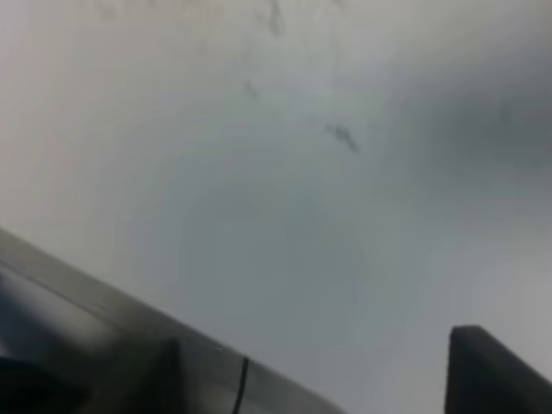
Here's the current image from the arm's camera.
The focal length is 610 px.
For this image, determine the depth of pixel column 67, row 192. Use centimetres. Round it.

around 31 cm

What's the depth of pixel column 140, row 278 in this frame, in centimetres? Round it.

around 31 cm

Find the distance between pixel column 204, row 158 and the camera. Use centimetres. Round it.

around 28 cm

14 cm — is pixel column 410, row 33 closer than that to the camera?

no

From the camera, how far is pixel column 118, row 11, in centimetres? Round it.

around 27 cm

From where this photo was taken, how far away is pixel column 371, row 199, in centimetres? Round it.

around 26 cm

